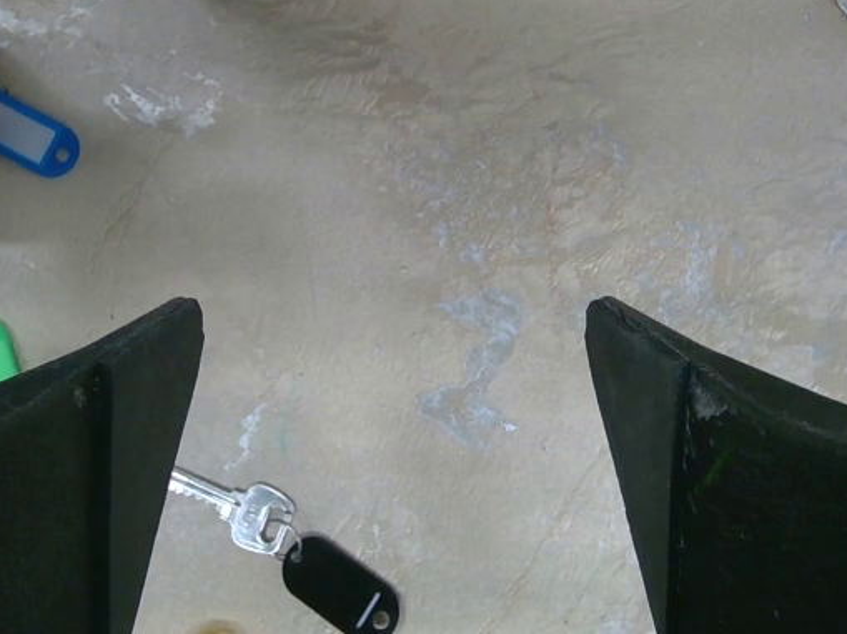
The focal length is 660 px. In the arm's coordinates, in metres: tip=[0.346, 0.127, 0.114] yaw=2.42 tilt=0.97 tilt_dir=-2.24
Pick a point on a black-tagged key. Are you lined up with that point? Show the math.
Black-tagged key: at (325, 576)
Going straight down, the gripper lands at: (416, 304)
Gap right in the image ≈ -0.036 m
Gap up in the image ≈ -0.102 m
Image right, in the arm's axes = (cos(yaw), sin(yaw)) = (cos(2.42), sin(2.42)) = (-0.751, 0.661)
Image up, in the arm's axes = (-sin(yaw), cos(yaw)) = (-0.661, -0.751)
Move = gap right * image right + gap up * image up = -0.036 * (-0.751, 0.661) + (-0.102) * (-0.661, -0.751) = (0.094, 0.053) m
Goal = tip + move = (0.346, 0.127) + (0.094, 0.053) = (0.440, 0.180) m
Distance to move = sqrt(0.094^2 + 0.053^2) = 0.108 m
Lined up (within 0.02 m)? 0.108 >= 0.02, so no
